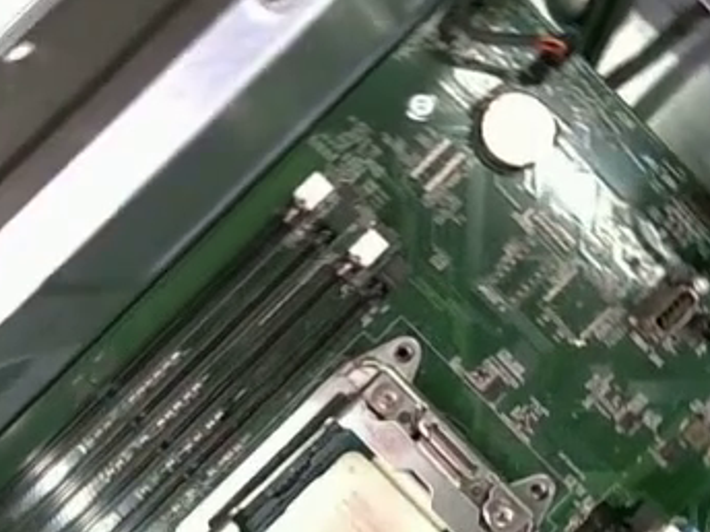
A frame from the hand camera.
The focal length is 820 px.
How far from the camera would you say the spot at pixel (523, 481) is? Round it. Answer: 0.23 m
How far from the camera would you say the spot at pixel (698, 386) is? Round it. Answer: 0.24 m
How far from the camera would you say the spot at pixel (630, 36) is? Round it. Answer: 0.26 m
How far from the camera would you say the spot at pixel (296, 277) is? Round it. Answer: 0.23 m
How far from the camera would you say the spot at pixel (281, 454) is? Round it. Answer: 0.23 m
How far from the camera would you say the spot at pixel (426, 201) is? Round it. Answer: 0.23 m
